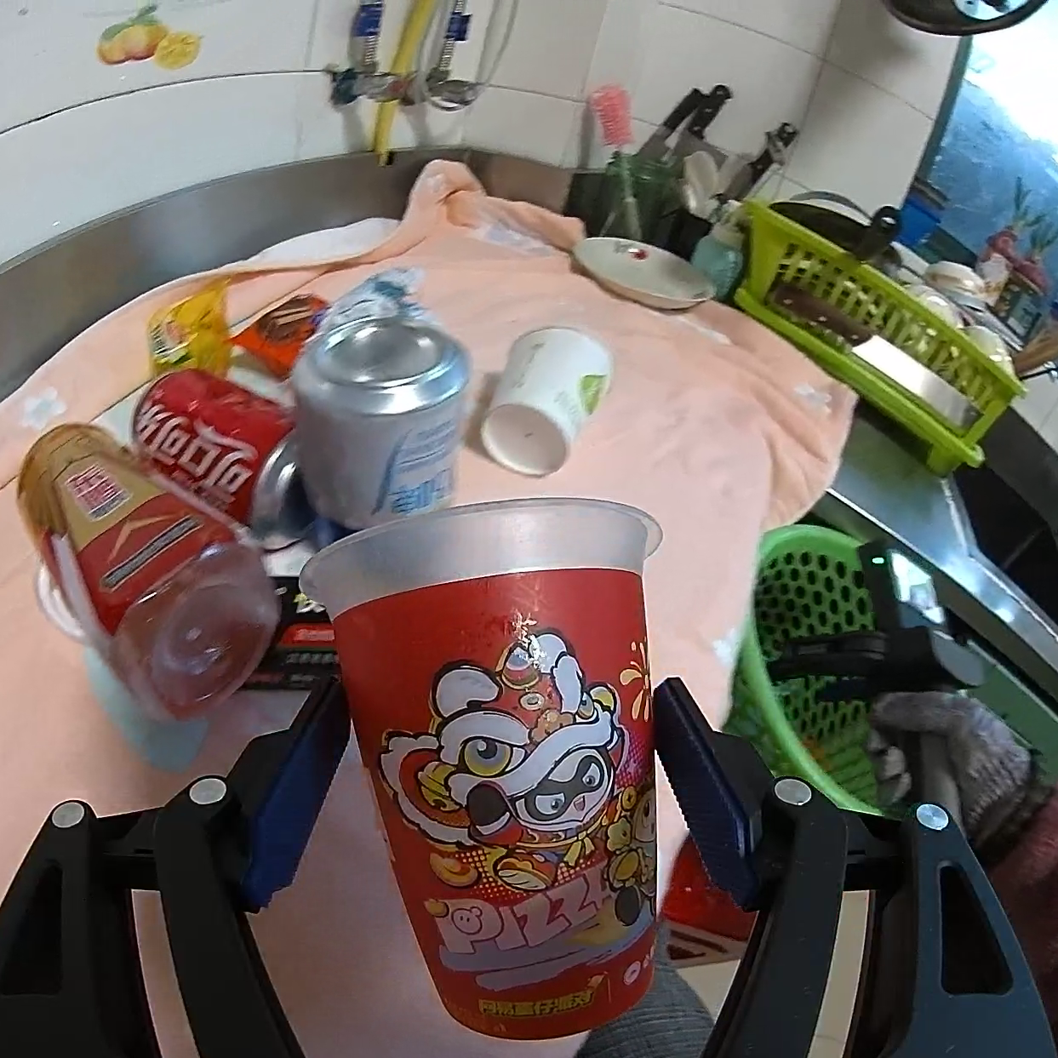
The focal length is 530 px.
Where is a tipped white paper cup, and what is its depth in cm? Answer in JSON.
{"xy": [549, 400], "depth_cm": 27.9}
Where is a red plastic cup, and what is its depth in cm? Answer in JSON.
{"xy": [511, 681], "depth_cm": 8.8}
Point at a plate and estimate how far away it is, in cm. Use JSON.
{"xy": [638, 272], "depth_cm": 59.3}
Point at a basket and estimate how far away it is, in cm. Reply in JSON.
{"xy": [804, 596], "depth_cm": 44.6}
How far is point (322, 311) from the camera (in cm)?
33.3
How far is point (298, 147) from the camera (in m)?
0.393
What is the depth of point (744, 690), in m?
0.303
